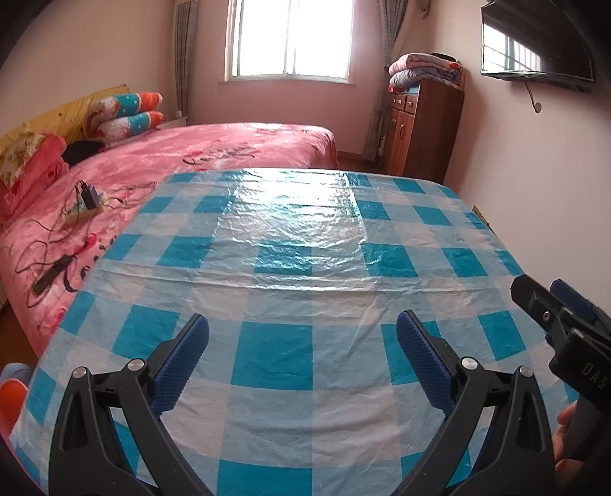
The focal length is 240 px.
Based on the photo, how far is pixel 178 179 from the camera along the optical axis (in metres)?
0.410

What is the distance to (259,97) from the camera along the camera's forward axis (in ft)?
7.154

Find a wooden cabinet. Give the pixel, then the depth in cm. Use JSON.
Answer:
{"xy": [420, 129], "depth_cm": 117.5}

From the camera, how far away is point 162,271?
8.55 inches

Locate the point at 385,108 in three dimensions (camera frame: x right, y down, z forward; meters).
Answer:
(0.841, -1.419, 1.933)

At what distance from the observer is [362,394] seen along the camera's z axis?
13.6 centimetres

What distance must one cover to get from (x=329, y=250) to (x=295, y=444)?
7.62 inches

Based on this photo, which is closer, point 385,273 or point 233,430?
point 233,430

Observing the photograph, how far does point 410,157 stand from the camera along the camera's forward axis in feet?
4.281

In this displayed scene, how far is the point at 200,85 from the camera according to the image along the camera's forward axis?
83.65 inches

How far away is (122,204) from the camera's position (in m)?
0.537

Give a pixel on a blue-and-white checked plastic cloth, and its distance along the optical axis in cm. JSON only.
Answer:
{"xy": [305, 275], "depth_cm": 22.5}

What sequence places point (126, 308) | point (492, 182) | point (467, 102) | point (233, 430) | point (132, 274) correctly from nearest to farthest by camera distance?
point (233, 430) < point (126, 308) < point (132, 274) < point (492, 182) < point (467, 102)

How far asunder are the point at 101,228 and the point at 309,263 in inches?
22.67

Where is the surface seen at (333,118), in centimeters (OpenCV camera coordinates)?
(34.0, -139.4, 220.7)

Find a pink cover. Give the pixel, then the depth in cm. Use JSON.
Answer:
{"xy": [213, 157], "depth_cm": 79.6}

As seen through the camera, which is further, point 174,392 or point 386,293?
point 386,293

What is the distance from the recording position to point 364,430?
114 mm

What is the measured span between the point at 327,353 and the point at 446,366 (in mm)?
111

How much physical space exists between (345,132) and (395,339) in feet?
8.282
